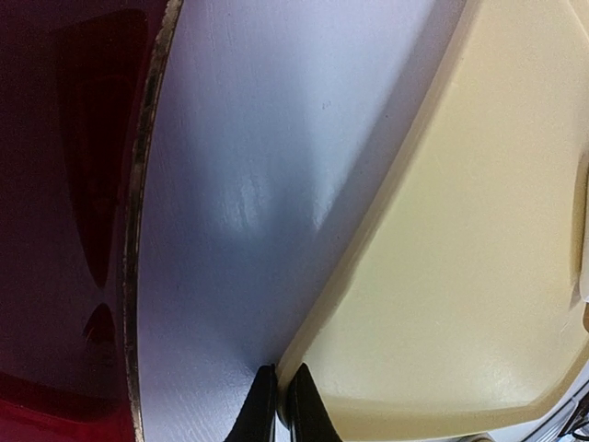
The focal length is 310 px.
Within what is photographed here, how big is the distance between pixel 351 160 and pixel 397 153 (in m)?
0.014

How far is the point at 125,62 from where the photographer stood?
0.061 metres

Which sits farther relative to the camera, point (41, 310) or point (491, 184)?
point (491, 184)

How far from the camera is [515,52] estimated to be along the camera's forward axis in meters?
0.083

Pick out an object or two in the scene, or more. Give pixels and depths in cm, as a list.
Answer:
- red board (64, 184): 6.4 cm

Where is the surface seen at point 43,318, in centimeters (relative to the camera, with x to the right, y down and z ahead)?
(-7.3, 3.1, 7.1)

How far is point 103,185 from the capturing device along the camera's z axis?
0.067 meters

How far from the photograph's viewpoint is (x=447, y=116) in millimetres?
83

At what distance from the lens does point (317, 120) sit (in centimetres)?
7.9

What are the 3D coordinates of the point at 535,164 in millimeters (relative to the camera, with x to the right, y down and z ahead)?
(99, -20, 97)

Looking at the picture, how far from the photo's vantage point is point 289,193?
0.270 feet

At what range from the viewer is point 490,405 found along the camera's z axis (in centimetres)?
14.0

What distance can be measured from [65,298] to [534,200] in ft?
0.557

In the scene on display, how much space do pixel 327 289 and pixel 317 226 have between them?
1.9cm

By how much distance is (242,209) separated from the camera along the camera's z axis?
0.265 feet

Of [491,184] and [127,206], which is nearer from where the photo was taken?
[127,206]

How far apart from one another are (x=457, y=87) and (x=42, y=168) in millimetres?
118
